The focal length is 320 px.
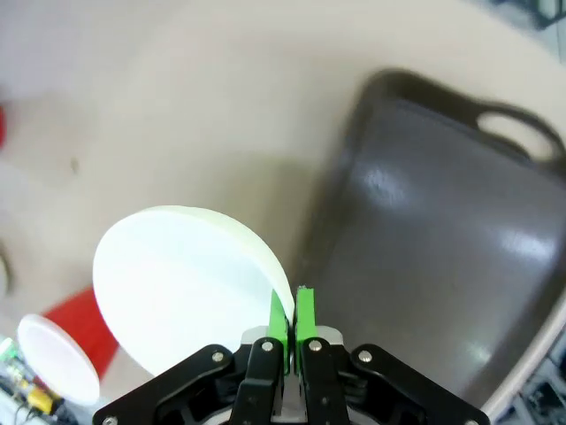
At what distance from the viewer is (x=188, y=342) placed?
17.3cm

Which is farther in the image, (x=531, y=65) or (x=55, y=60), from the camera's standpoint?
(x=55, y=60)

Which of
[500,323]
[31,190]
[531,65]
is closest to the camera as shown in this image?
[531,65]

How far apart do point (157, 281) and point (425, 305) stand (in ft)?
0.687

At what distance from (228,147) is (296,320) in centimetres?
16.8

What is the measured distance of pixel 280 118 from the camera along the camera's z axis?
0.232 metres

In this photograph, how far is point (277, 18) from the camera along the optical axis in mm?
203

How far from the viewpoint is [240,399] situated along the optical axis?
7.8 cm

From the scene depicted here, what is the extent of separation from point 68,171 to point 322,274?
0.282 meters

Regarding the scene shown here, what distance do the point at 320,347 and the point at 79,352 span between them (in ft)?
0.772

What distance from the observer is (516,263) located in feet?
0.719

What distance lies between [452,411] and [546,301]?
258mm

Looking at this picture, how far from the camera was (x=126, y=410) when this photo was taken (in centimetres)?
7.2

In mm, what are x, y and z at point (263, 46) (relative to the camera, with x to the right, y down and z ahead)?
(-10, -130, 214)

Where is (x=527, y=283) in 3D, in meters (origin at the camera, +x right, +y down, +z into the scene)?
(0.221, 0.054, 0.221)

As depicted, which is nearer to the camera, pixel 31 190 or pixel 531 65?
pixel 531 65

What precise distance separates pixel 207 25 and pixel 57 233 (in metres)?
0.291

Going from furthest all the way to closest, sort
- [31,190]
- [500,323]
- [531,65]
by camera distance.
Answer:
[31,190] > [500,323] > [531,65]

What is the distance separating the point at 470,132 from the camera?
198mm

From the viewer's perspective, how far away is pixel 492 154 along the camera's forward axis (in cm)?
19.9

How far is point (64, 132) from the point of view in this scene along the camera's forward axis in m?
0.281

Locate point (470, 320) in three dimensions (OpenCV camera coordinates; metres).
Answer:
(0.171, 0.087, 0.242)

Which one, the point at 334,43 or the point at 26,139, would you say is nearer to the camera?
the point at 334,43
